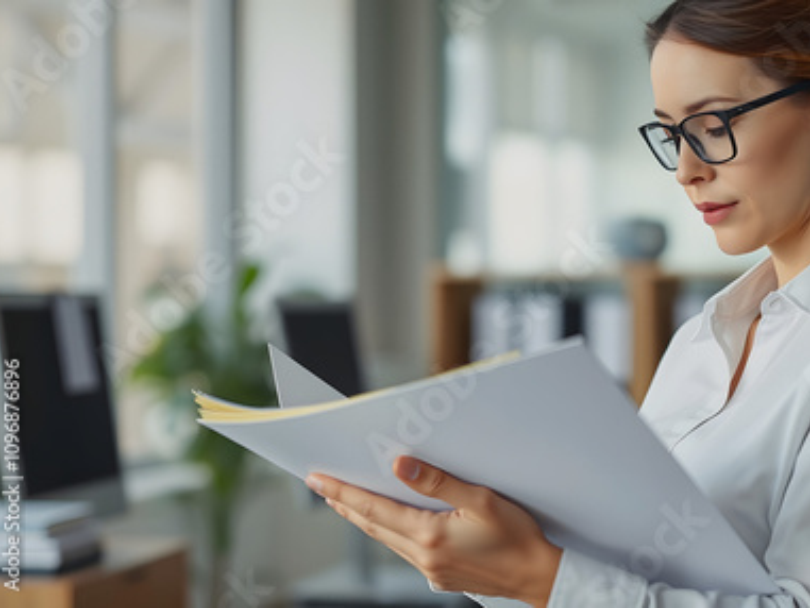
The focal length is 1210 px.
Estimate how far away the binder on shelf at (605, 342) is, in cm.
416.4
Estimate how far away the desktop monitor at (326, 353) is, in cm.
382.0
